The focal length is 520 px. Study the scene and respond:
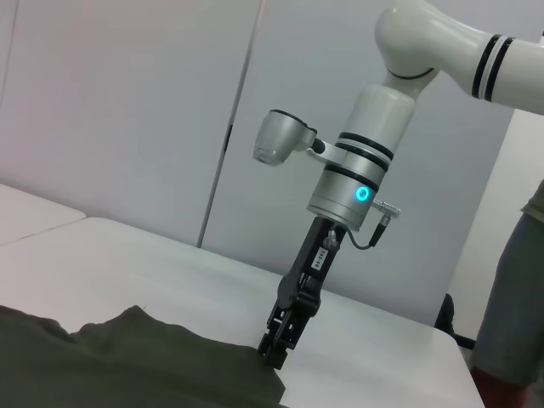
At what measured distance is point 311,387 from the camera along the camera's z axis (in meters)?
0.499

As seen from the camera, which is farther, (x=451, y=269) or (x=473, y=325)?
(x=473, y=325)

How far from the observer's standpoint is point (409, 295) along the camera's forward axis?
0.779m

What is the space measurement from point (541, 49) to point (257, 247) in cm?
49.4

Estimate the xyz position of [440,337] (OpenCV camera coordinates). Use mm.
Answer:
(243, 181, 728)

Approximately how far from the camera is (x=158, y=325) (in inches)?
20.67

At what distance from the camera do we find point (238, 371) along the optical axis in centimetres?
48.3

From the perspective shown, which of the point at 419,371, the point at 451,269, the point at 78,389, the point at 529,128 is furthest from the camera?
the point at 529,128

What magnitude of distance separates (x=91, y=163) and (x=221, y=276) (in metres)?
0.299

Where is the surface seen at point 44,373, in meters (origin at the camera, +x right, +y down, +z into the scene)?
(-0.171, 0.129, 0.404)

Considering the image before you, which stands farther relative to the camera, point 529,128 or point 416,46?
point 529,128

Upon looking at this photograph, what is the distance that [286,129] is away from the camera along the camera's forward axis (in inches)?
17.37

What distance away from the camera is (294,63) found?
0.750 m

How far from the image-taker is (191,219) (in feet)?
2.687

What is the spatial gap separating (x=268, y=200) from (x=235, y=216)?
59mm

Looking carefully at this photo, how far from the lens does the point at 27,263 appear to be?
59.5 cm

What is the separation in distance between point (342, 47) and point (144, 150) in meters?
0.339

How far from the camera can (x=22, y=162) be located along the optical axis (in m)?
0.862

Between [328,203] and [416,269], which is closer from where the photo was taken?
[328,203]

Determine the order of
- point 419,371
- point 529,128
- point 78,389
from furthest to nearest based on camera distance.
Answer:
point 529,128
point 419,371
point 78,389

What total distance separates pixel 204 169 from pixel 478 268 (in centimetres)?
168.5

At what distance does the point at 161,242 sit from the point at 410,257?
374 millimetres

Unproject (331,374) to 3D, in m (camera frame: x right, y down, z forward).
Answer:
(0.066, 0.171, 0.533)
